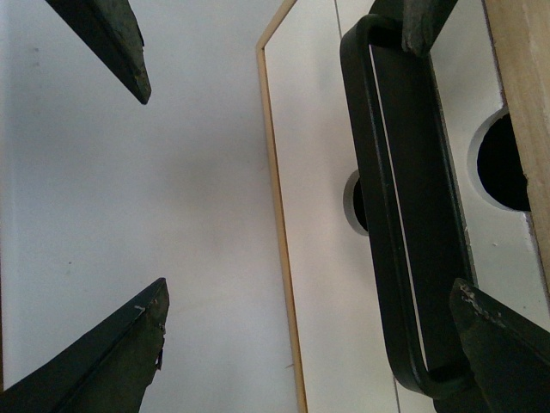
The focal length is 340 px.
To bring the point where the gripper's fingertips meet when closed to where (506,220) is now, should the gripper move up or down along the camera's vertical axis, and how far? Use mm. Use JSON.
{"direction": "up", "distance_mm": 19}

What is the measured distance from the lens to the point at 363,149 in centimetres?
14.9

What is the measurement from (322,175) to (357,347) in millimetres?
113

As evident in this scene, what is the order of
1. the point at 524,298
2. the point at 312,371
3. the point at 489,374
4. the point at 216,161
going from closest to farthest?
the point at 489,374
the point at 524,298
the point at 312,371
the point at 216,161

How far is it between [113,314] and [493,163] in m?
0.149

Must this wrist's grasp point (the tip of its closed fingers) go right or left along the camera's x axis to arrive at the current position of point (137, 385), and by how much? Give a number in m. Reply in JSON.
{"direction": "left", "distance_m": 0.042}

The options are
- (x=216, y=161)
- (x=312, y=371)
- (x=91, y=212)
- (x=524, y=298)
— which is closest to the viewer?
(x=524, y=298)

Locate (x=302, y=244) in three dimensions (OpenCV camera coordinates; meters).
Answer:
(0.021, 0.026, 0.266)

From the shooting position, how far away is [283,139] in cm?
28.5

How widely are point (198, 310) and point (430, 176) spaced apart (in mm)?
191

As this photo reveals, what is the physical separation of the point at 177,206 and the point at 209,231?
0.103 feet

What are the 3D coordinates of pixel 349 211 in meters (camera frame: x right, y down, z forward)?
(0.046, 0.000, 0.213)

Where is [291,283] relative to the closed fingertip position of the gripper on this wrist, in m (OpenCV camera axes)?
(0.006, 0.038, 0.183)

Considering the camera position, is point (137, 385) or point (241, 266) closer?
point (137, 385)

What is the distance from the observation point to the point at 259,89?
322mm

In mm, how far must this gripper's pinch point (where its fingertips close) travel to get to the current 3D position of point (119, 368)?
51

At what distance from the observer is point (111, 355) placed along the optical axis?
0.074 metres

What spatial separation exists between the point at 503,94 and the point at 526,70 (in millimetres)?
10

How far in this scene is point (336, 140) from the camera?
0.721ft

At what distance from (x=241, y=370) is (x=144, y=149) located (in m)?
0.188

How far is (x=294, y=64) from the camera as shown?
0.857ft

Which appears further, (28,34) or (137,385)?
(28,34)

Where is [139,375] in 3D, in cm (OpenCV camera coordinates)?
(-3.4, 4.1, 8.5)

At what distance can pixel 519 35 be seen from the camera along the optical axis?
12.2cm

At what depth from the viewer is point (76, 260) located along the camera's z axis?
0.753 ft

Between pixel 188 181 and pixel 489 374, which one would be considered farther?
pixel 188 181

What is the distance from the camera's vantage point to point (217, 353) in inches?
10.24
